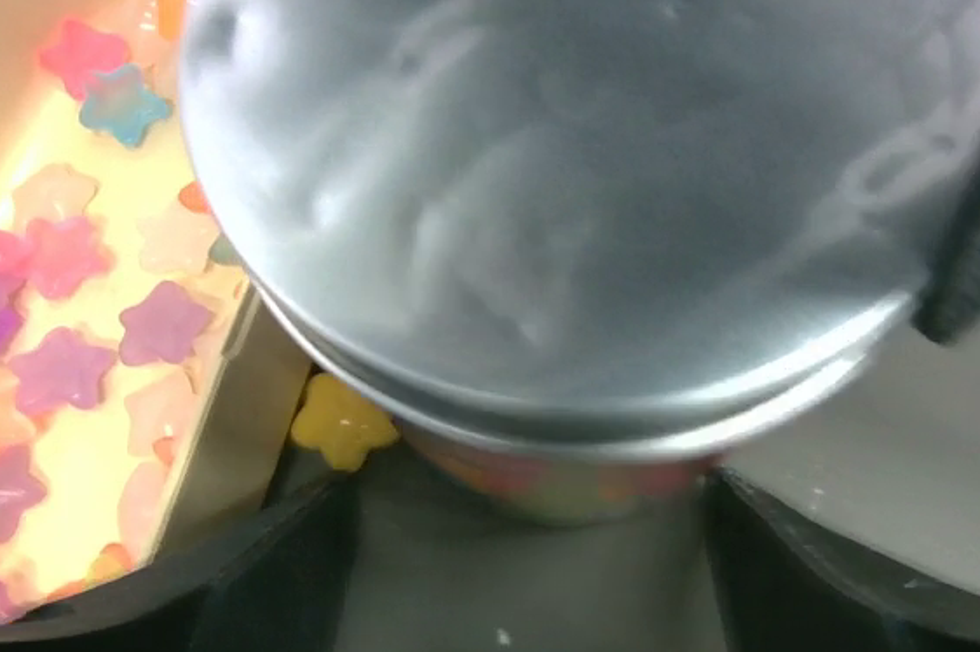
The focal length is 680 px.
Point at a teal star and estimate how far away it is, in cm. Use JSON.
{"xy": [121, 108], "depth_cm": 17.1}
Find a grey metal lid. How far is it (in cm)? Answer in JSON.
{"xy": [586, 215], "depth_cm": 6.1}
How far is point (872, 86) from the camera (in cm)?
6.1
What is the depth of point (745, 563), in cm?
12.0
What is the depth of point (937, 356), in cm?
15.5
